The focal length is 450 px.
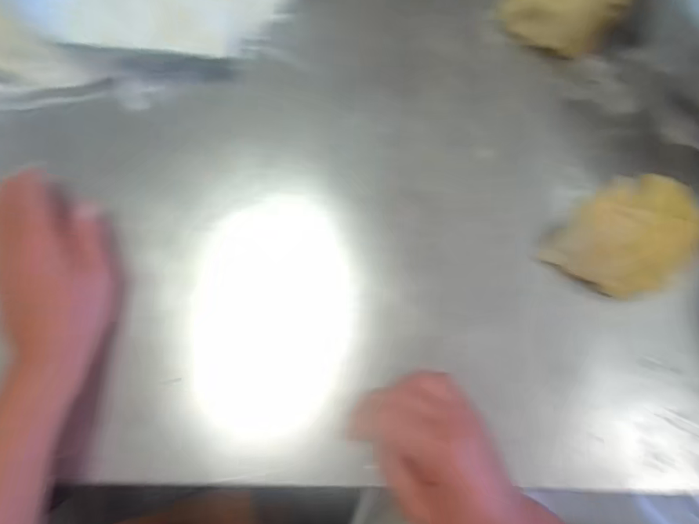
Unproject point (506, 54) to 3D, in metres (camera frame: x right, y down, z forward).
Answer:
(0.166, -0.218, 0.456)

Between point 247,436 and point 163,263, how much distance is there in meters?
0.176

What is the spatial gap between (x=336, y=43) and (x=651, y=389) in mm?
435

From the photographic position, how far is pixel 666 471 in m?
0.350

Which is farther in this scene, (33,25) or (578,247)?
(33,25)

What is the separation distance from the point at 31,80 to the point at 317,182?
11.25 inches

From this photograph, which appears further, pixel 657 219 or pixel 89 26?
pixel 89 26

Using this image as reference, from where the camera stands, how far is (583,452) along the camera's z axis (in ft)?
1.200

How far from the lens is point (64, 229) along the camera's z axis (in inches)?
15.27

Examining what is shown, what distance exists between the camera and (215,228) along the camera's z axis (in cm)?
45.0

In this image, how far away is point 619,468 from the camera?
35.5cm

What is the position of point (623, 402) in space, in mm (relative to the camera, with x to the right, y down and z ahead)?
(231, 118, 364)

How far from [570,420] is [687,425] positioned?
0.306 feet

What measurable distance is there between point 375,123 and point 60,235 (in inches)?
11.62

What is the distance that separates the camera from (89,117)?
441 mm

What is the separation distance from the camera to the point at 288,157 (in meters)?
0.463

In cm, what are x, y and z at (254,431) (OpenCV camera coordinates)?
(-8.6, 15.6, 43.5)

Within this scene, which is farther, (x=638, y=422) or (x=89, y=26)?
(x=89, y=26)

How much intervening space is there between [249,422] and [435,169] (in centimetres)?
30.2

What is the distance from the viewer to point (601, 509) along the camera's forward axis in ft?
1.552

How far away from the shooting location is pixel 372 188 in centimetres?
46.9
